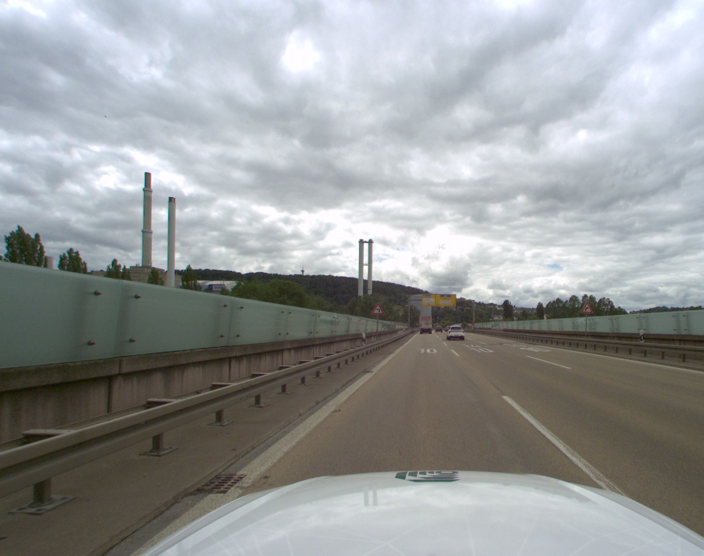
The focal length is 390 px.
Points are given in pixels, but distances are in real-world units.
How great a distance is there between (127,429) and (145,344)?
8.01ft

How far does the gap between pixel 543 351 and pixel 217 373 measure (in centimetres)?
1986

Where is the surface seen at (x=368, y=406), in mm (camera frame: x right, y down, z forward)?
(354, 2476, 7361)

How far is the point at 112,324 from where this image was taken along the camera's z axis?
18.2 feet

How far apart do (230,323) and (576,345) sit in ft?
82.3

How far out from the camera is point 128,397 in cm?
580

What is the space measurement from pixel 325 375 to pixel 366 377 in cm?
122

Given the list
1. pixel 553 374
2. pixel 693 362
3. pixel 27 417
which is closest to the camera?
pixel 27 417

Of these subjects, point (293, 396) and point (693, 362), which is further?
point (693, 362)

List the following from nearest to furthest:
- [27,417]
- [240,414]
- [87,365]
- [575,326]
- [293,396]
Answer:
1. [27,417]
2. [87,365]
3. [240,414]
4. [293,396]
5. [575,326]

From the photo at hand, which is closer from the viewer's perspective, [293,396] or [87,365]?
[87,365]

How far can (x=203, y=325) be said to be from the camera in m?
7.54

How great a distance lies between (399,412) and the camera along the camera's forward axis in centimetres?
659

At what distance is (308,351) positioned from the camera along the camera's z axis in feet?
44.8

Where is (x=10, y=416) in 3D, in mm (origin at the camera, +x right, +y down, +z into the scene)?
(-3280, 1383, 4336)

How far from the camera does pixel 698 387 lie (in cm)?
773

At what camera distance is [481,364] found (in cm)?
1447

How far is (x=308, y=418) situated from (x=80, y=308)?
339 cm

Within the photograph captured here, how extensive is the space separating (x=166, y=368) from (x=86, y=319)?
5.25 ft

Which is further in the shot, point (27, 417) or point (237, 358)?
point (237, 358)

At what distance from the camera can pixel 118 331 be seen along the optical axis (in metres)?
5.63

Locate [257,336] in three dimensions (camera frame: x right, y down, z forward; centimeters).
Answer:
(-215, 141, 970)

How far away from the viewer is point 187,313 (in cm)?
716
